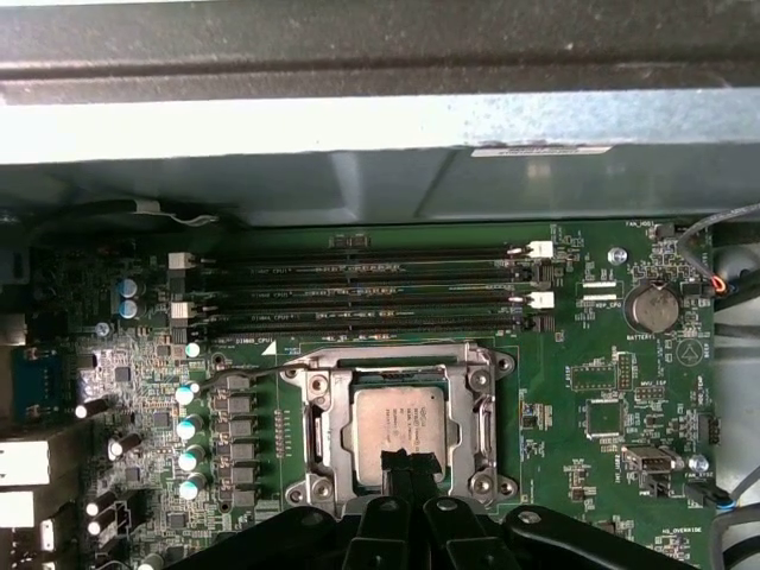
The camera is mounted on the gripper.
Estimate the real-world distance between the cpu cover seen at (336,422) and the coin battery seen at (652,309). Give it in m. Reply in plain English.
The coin battery seen at (652,309) lies at a distance from the cpu cover seen at (336,422) of about 0.145 meters.

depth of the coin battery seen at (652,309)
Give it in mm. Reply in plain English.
The coin battery seen at (652,309) sits 202 millimeters from the camera.

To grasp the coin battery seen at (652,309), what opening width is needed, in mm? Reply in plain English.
The breadth of the coin battery seen at (652,309) is about 25 millimeters.

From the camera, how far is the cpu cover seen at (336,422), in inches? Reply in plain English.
Along the camera's viewing axis, the cpu cover seen at (336,422) is 7.9 inches out.

